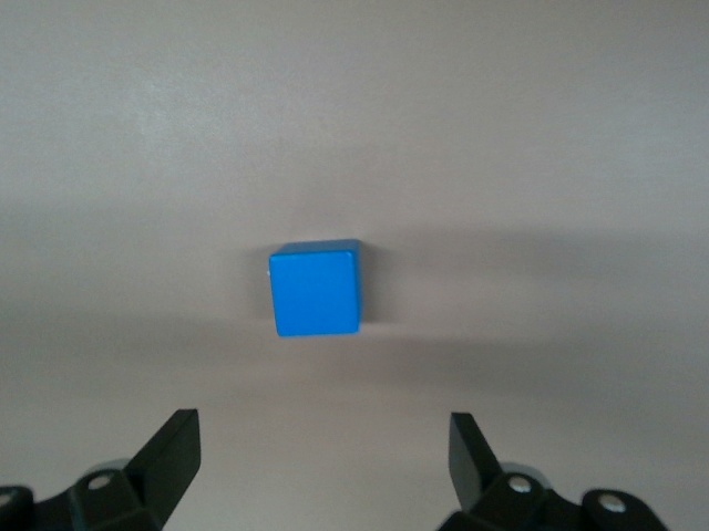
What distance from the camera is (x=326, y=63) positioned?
0.265 metres

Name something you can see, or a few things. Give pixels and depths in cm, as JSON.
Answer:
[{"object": "blue cube", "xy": [316, 290], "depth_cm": 24.7}]

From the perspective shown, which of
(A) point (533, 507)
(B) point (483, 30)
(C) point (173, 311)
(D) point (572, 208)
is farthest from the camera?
(C) point (173, 311)

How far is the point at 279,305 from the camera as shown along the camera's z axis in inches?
9.79

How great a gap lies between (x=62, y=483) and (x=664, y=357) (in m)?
0.469

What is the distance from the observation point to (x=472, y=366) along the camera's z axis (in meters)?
0.306

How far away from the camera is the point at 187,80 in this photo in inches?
10.66

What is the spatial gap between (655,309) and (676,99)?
0.136m

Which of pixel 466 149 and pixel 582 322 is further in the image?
pixel 582 322

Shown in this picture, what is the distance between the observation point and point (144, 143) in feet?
0.920

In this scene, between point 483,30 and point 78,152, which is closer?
point 483,30

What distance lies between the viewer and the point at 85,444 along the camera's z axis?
1.093 feet

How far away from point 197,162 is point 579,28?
0.252 meters

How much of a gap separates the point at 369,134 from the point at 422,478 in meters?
0.257

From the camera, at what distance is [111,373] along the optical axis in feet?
1.045

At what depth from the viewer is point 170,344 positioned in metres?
0.312

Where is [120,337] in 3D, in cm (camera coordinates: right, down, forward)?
(-17.4, 5.2, 31.2)

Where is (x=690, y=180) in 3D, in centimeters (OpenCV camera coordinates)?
(21.4, -5.6, 27.3)
